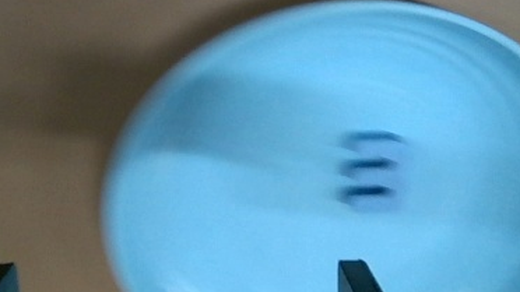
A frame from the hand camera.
If the robot shifts sideways to the camera's left, does it go toward or away from the dark blue letter? Return JSON.
=> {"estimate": "away from"}
If a spotlight crossed the photo starting at the right edge, would it light the dark blue letter after or before lighting the centre? Return JSON.
=> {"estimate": "before"}
